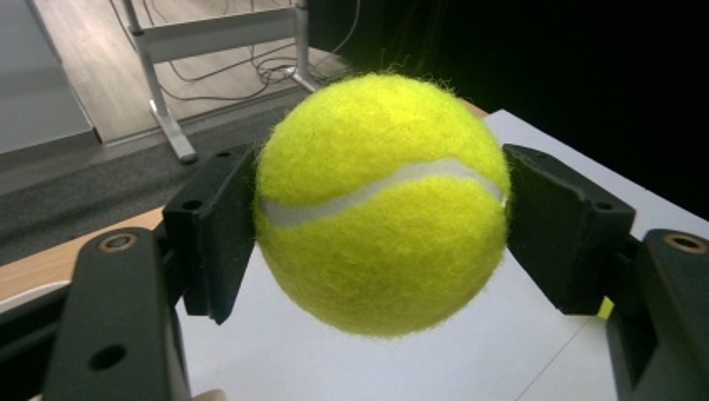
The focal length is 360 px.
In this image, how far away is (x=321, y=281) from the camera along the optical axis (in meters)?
0.071

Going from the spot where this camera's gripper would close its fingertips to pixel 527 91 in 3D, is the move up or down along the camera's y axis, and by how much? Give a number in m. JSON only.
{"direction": "up", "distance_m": 0.390}

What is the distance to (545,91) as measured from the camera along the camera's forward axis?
1230 mm

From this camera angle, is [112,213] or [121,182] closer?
[112,213]

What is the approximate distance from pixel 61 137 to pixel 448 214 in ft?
6.075

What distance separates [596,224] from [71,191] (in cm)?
170.3

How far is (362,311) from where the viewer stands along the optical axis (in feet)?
0.237

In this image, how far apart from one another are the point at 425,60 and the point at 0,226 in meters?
1.700

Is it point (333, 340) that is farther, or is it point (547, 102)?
point (547, 102)

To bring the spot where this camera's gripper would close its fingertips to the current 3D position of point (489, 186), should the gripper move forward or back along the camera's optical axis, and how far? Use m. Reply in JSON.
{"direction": "back", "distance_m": 0.038}

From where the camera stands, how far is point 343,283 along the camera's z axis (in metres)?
0.069

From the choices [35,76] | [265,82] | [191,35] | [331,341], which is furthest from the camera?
[265,82]

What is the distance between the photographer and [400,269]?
0.216ft

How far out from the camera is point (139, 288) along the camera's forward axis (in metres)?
0.061

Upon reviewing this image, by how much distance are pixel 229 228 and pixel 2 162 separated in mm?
1851

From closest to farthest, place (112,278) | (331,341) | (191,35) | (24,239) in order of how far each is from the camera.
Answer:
(112,278)
(331,341)
(24,239)
(191,35)

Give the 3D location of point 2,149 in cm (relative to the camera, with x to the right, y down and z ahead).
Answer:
(-132.1, -19.2, 135.5)

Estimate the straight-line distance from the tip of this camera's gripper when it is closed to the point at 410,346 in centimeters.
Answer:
26.1

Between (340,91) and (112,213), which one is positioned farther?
(112,213)

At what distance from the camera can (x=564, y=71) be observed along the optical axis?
3.748 feet

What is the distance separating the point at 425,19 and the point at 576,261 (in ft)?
5.516

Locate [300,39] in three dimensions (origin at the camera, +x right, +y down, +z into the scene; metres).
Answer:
(-0.291, -0.871, 1.949)

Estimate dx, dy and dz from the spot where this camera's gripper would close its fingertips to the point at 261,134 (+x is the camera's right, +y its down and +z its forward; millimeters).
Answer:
(-446, -311, 1623)

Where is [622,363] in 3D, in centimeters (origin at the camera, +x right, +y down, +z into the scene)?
(5.2, 3.2, 7.0)

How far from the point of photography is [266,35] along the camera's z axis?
1.851m

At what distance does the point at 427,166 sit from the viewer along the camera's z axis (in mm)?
64

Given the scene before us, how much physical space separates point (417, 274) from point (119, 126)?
6.536ft
